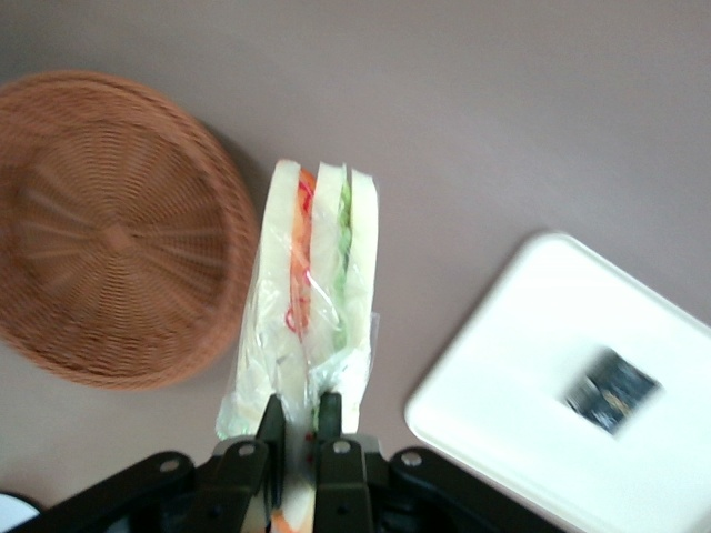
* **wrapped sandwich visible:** yes
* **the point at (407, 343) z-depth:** 46.2 cm
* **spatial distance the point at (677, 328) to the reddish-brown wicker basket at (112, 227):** 58.4 cm
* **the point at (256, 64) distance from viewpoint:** 39.5 cm
